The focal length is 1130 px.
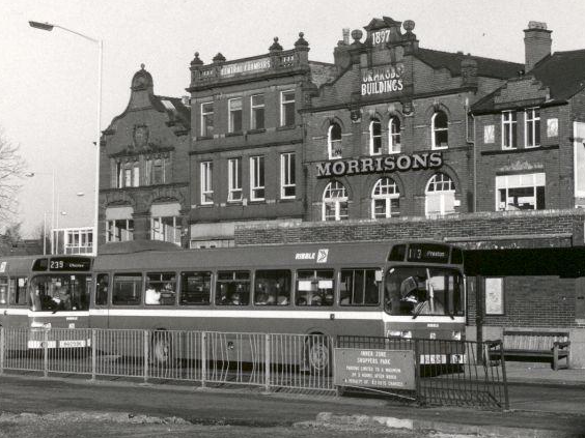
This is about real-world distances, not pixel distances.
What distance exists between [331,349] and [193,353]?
4.41 m

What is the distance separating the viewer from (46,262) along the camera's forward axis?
32.3 metres

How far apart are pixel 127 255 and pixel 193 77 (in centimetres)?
3353

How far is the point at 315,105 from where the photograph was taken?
185ft

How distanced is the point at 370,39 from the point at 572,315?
25.7 meters

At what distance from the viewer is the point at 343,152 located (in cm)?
5509

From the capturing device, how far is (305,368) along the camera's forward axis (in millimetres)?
21113

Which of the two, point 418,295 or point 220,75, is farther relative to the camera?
point 220,75

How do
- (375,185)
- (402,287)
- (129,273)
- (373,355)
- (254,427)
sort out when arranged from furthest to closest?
(375,185) → (129,273) → (402,287) → (373,355) → (254,427)

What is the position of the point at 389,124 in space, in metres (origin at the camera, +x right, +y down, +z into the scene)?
(4.57, -4.45, 53.60)

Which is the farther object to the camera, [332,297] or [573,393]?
[332,297]

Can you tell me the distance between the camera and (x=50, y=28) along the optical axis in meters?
31.1

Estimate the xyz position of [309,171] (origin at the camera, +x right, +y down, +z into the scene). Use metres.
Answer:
(0.85, -2.36, 56.30)

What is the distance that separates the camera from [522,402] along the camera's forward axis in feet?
63.5

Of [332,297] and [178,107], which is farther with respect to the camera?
[178,107]

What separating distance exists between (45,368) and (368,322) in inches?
292

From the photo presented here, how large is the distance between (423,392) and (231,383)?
18.2ft

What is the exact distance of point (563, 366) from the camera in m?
29.0

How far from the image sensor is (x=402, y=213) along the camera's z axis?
52275 millimetres

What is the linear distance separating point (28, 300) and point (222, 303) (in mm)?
7377

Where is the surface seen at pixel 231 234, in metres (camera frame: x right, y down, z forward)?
(-3.20, 0.82, 59.70)

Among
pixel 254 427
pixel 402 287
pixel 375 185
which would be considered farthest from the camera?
pixel 375 185

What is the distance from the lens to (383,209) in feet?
176
